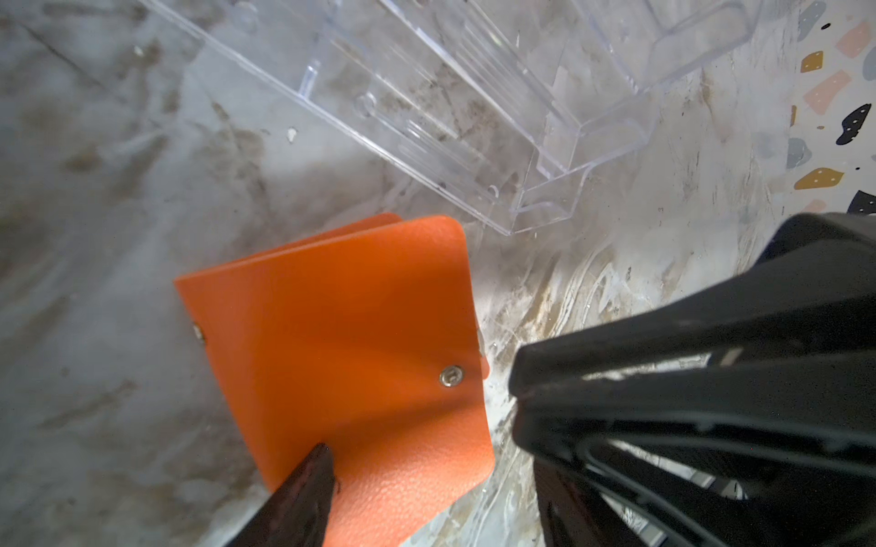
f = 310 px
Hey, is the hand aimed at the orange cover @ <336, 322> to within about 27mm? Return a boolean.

False

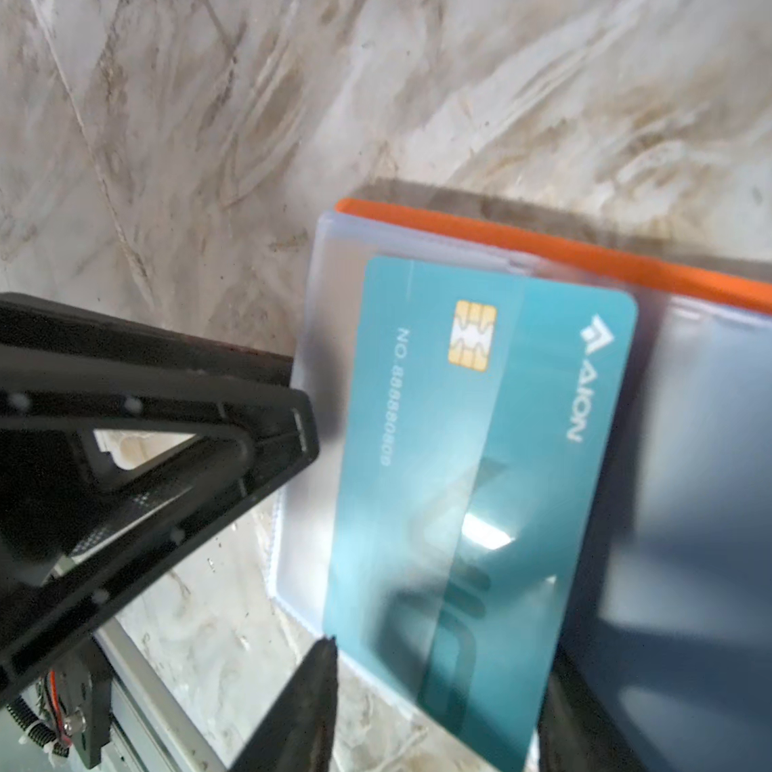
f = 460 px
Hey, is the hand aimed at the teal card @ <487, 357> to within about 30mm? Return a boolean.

False

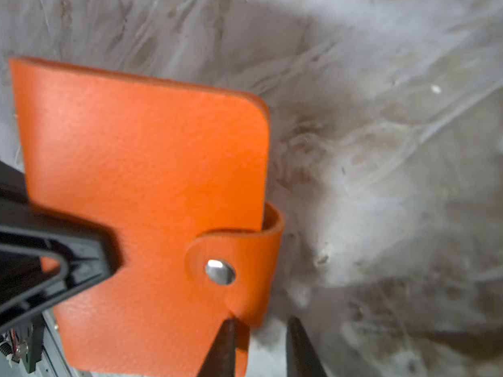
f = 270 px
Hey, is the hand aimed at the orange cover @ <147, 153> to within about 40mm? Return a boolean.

False

